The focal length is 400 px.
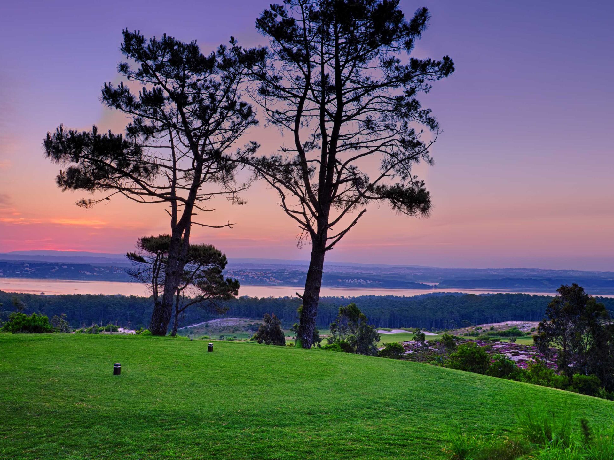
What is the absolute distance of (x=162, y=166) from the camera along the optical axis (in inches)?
587

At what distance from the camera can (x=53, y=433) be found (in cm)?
358

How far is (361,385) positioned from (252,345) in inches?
187

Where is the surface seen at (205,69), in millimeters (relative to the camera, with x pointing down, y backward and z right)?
(-6301, -15379, -3985)

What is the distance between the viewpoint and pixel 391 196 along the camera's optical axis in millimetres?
13840

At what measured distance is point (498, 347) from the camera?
1872 inches

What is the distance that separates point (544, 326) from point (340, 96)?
27424 millimetres

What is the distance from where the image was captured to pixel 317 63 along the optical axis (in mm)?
13853

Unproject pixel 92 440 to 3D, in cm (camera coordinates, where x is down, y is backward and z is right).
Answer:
(189, -350, -193)

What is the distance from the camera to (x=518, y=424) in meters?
4.29

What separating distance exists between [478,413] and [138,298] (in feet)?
247

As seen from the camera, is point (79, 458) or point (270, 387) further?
point (270, 387)

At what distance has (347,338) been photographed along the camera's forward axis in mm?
45431

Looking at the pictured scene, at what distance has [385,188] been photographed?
45.9ft

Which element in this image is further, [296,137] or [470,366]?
[470,366]

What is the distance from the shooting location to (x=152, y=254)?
25541 millimetres

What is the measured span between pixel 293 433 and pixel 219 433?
72cm

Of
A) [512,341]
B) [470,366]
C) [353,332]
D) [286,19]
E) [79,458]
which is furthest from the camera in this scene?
[512,341]

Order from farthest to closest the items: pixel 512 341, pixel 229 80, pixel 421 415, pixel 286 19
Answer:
1. pixel 512 341
2. pixel 229 80
3. pixel 286 19
4. pixel 421 415

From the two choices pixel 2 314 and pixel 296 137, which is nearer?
pixel 296 137

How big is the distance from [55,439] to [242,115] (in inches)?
563

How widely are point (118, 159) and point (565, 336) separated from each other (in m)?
32.8

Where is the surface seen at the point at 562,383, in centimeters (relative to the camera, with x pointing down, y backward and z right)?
(972, -2594, 1617)
